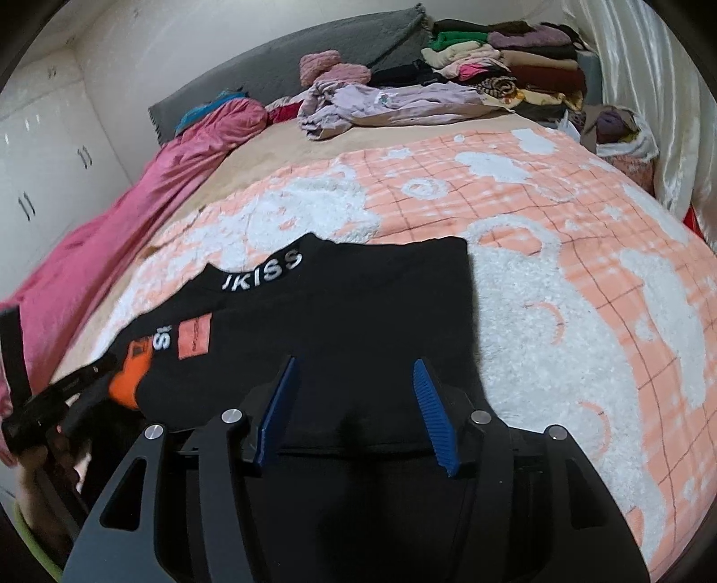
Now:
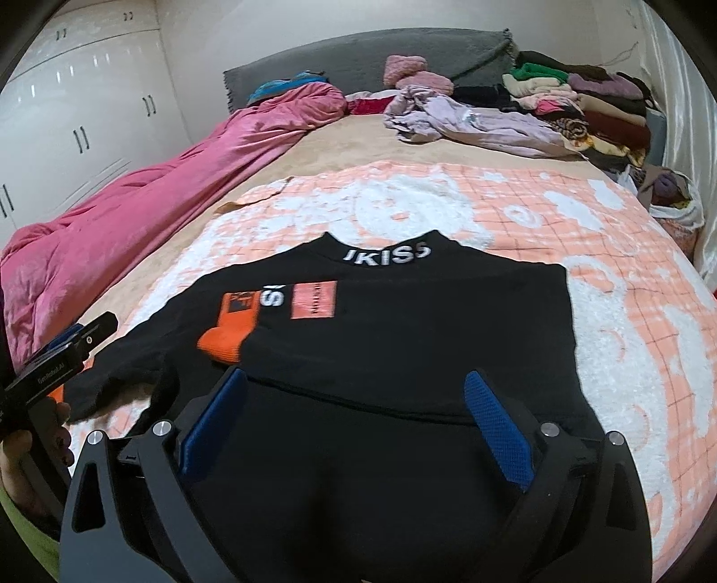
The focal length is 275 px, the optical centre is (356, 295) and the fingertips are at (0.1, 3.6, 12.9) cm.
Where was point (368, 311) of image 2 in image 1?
[242, 338]
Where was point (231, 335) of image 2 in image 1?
[130, 382]
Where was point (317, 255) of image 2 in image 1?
[200, 289]
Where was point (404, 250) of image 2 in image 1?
[272, 264]
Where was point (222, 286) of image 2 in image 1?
[131, 336]
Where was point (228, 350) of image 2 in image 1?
[129, 396]
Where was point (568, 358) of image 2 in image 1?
[468, 356]
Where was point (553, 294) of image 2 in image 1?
[442, 276]
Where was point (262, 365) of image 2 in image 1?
[157, 408]
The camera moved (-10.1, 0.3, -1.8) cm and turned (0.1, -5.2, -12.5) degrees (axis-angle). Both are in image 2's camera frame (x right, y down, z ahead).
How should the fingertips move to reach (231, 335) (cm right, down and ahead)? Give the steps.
In image 1: (130, 382)
Lens distortion: too large to triangulate
Depth: about 23.5 cm
Right of the camera: about -11.6 cm
Down from the camera: about 3.7 cm
From the fingertips = (right, down, depth) - fingertips = (-11.6, 3.7, 23.5) - (0.1, 3.6, 12.9) = (-11.7, 0.1, 10.6) cm
If I closed now, would that point be between the fingertips? no
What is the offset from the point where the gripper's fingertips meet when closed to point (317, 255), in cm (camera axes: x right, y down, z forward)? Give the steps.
In image 1: (200, 289)
Lens distortion: too large to triangulate
Depth: about 31.0 cm
Right of the camera = (x - centre x) * depth / focal length = (317 - 356) * 31.0 / 275 = -4.4 cm
Down from the camera = (y - centre y) * depth / focal length = (255 - 295) * 31.0 / 275 = -4.5 cm
From the fingertips = (right, down, depth) - fingertips = (-4.4, -4.5, 31.0) - (0.1, 3.6, 12.9) = (-4.5, -8.1, 18.1) cm
If I closed now, would that point be between the fingertips? no
